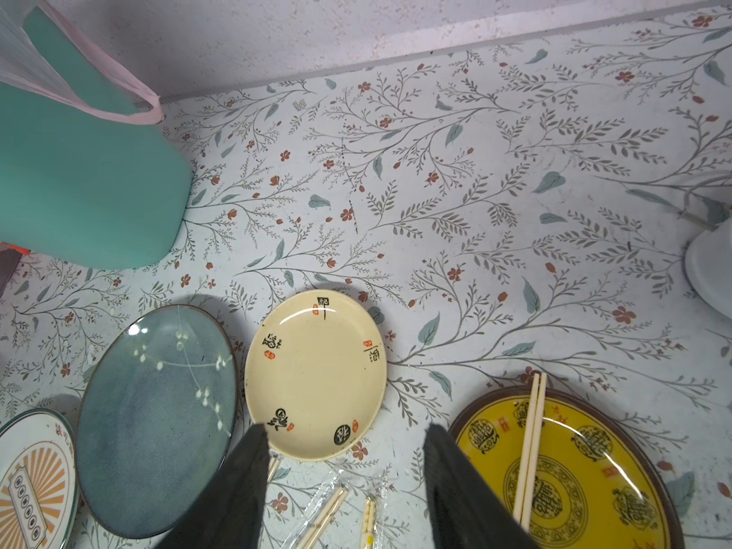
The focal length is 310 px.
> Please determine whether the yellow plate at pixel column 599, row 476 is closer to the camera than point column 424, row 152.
yes
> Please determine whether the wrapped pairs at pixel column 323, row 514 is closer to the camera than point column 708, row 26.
yes
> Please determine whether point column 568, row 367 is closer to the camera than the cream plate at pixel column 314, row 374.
yes
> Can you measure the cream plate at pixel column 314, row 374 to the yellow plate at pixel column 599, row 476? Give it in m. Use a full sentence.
The yellow plate at pixel column 599, row 476 lies at a distance from the cream plate at pixel column 314, row 374 of about 0.244 m.
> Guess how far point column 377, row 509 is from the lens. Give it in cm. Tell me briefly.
Point column 377, row 509 sits 27.1 cm from the camera.
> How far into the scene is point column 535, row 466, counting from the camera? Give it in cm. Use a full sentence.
The estimated depth of point column 535, row 466 from the camera is 23.9 cm.
